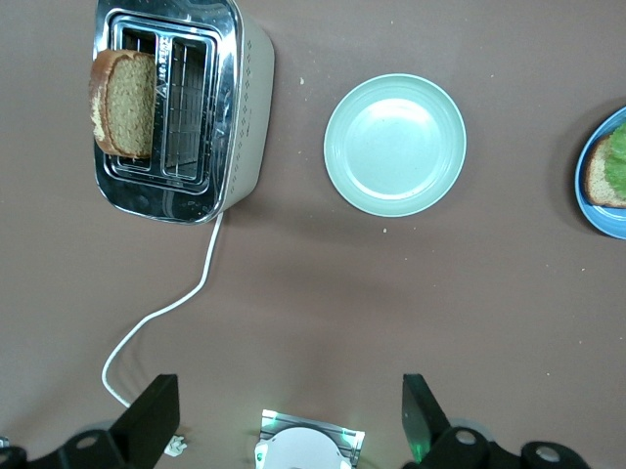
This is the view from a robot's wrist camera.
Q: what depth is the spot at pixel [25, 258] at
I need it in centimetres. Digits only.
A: 66.6
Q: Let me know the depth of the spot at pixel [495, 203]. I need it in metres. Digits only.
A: 0.568
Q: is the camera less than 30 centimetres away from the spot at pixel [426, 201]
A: No.
